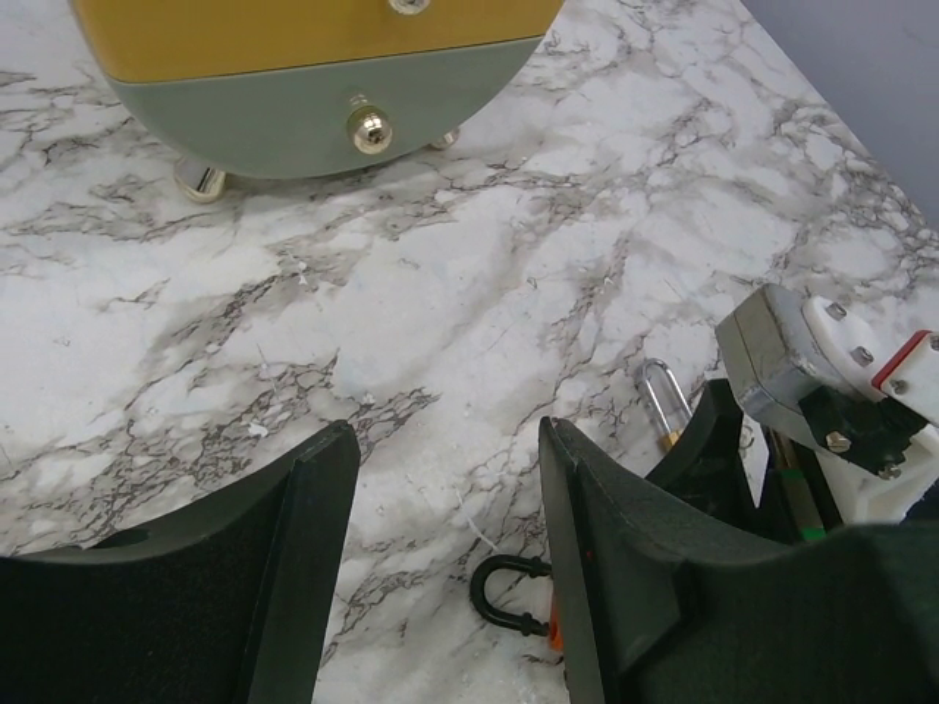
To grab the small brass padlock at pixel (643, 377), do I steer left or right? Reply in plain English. My answer: right.
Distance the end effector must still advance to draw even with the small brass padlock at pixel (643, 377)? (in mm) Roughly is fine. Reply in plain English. 135 mm in the pointing direction.
